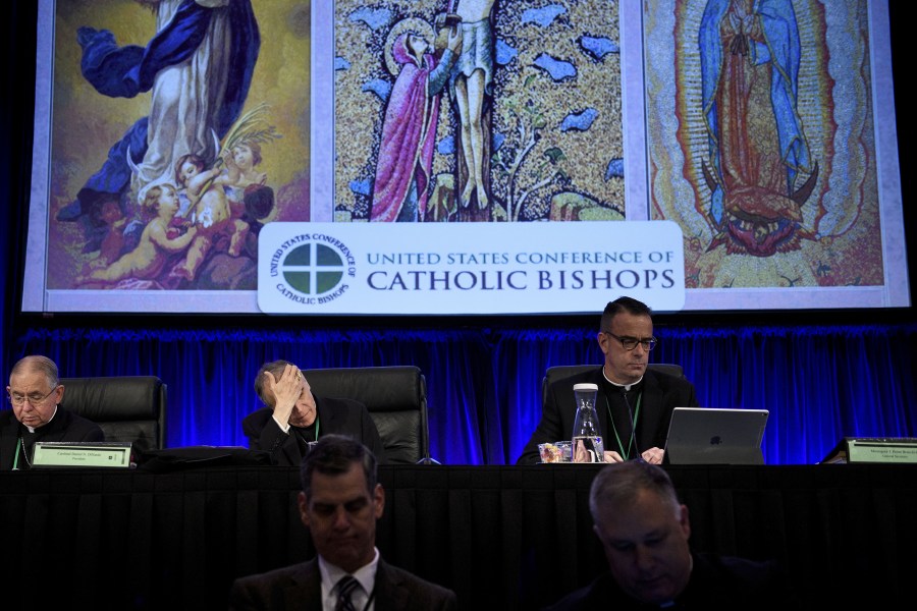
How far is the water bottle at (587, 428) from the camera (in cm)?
283.8
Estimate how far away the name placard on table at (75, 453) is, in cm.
262.3
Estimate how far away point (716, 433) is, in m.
2.65
